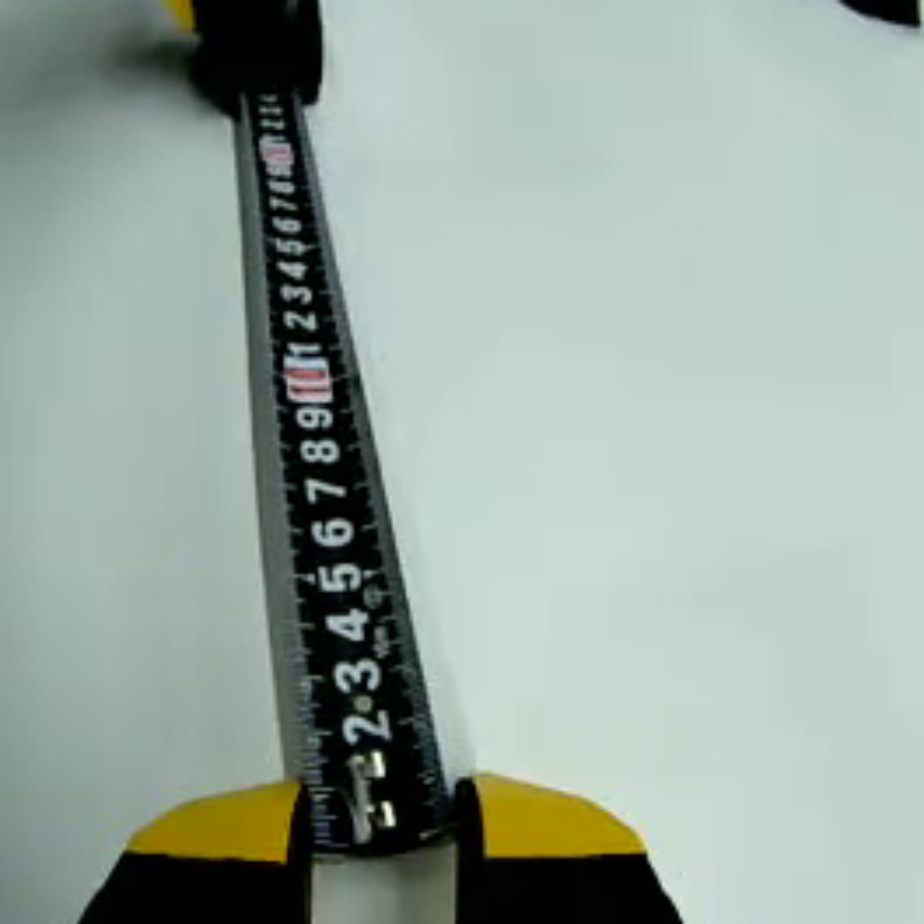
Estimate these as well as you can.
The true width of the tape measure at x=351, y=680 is 26 mm.
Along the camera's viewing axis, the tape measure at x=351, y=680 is 130 mm out.
